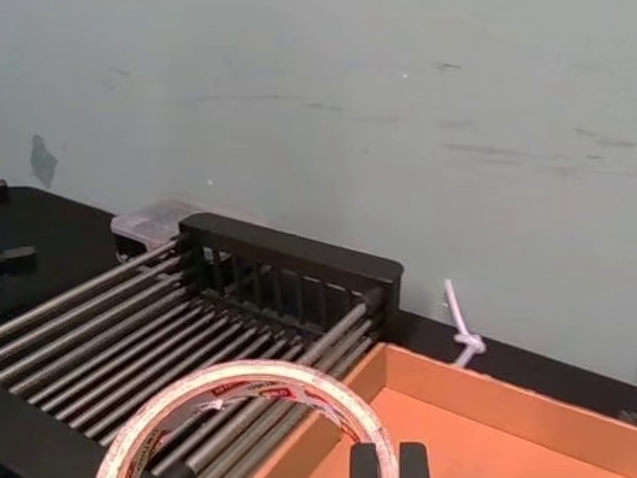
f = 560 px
**Which sits closer to the camera, the spot at pixel (x=449, y=396) or the spot at pixel (x=143, y=119), in this frame?
A) the spot at pixel (x=449, y=396)
B) the spot at pixel (x=143, y=119)**
A

**For this image, is the camera closer to the black box at pixel (x=287, y=253) or not, when compared with the spot at pixel (x=569, y=94)?
A) Yes
B) No**
B

**Depth of the spot at pixel (x=623, y=423) from the viewer?
A) 12.4 inches
B) 26.8 inches**
A

**Hey, which is nearer the camera, the spot at pixel (x=36, y=139) or the spot at pixel (x=205, y=430)?
A) the spot at pixel (x=205, y=430)
B) the spot at pixel (x=36, y=139)**
A

**What's the z-distance of the spot at pixel (x=622, y=203) from the camera?
A) 14.7 inches
B) 28.0 inches**
A

**Please determine how far apart the spot at pixel (x=36, y=139) and the black box at pixel (x=287, y=253) are.
A) 22.2 inches
B) 10.2 inches
C) 2.2 inches
D) 4.7 inches**
A

